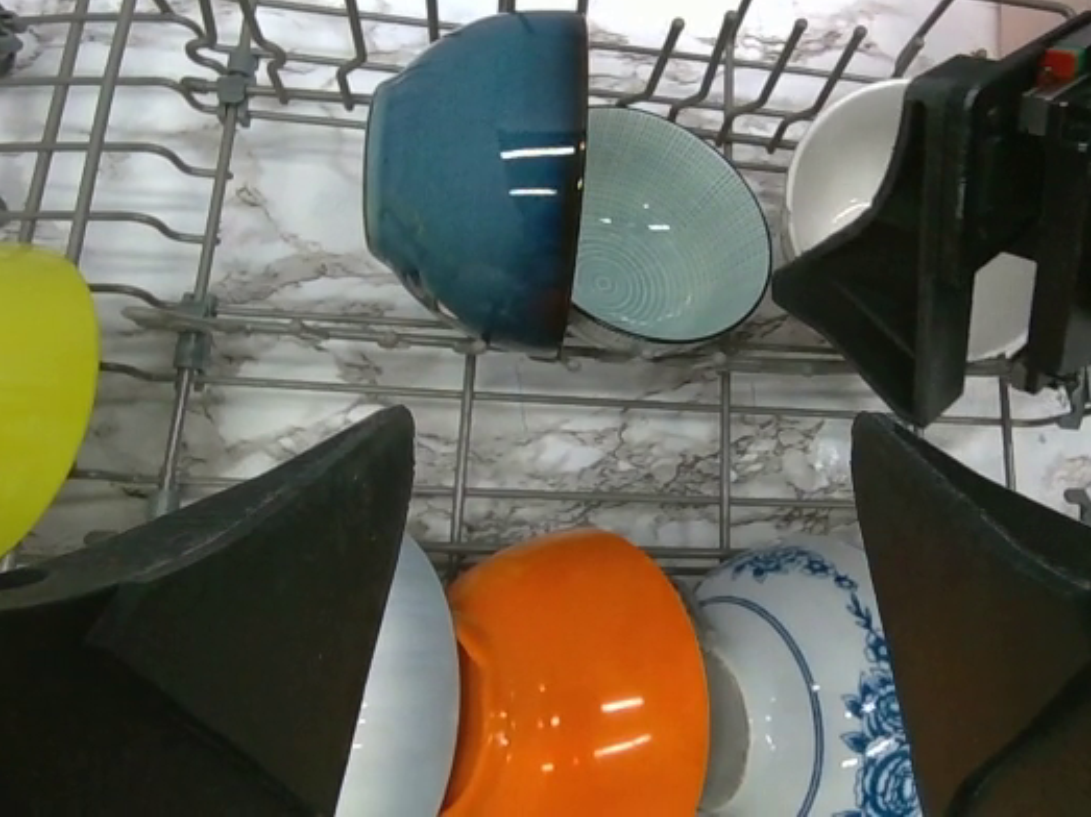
What's the biggest dimension of the dark blue bowl near (478, 130), in centimetres? Round it. Don't use digits.
ten centimetres
depth from camera for the white bowl near (802, 692)
(in centimetres) Round it. Don't use digits.
twenty-four centimetres
Say the depth of the teal bowl near (672, 274). (in centimetres) Round it. Don't use digits.
thirty-six centimetres
Need depth of the dark blue bowl near (478, 130) from the camera. (in centimetres) Round it. Don't use digits.
twenty-five centimetres
What distance separates the white bowl near (802, 692) from the teal bowl near (672, 274), in centimetres? Round it. Don't use digits.
eighteen centimetres
